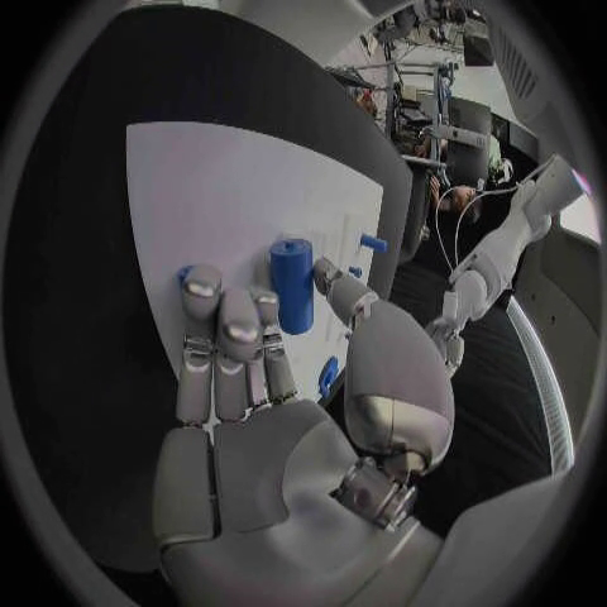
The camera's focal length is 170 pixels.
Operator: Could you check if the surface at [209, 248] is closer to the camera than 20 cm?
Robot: Yep.
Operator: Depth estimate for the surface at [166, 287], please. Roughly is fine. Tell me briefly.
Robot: 9 cm from the camera.
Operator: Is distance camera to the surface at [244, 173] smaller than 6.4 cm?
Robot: Nope.
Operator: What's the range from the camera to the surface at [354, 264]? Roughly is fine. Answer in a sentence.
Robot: The camera is 28 cm from the surface at [354, 264].
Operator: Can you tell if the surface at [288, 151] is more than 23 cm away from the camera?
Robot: Nope.
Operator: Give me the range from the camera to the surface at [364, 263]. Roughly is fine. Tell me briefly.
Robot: About 32 cm from the camera.
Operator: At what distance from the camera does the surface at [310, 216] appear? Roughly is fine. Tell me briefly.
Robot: Approximately 17 cm.
